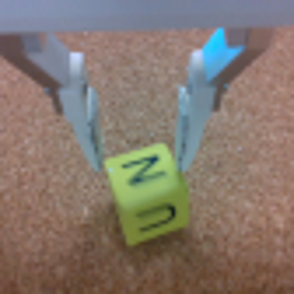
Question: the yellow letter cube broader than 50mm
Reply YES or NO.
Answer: NO

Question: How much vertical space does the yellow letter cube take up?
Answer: 41mm

